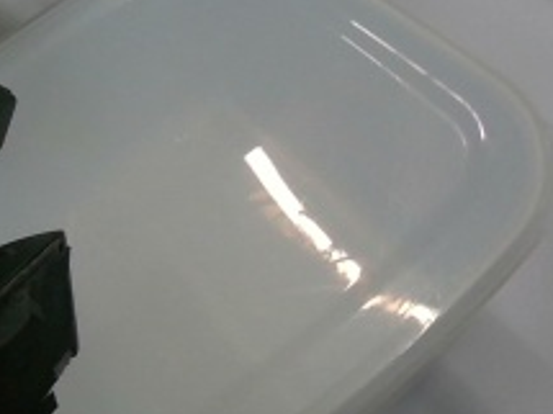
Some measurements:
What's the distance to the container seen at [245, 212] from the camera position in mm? Roughly 183 millimetres from the viewpoint.
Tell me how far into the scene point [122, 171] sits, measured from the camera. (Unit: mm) I'd say 199 millimetres.
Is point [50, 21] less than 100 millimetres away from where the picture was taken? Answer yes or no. No.
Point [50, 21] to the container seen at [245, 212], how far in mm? They're about 130 millimetres apart.
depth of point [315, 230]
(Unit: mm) Somewhere near 176 millimetres.
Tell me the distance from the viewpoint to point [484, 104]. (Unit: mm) Around 188 millimetres.
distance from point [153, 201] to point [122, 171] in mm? Around 19 millimetres.
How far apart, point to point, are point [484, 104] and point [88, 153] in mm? ~140 millimetres
